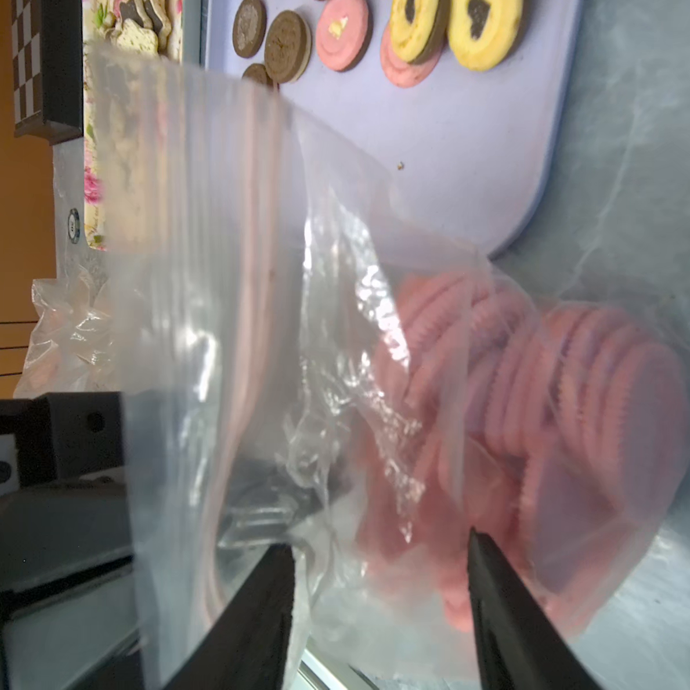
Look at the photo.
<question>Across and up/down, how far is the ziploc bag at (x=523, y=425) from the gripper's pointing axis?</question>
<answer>right: 3.6 centimeters, then up: 2.4 centimeters</answer>
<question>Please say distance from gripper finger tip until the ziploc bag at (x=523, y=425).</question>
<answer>4.6 centimeters</answer>
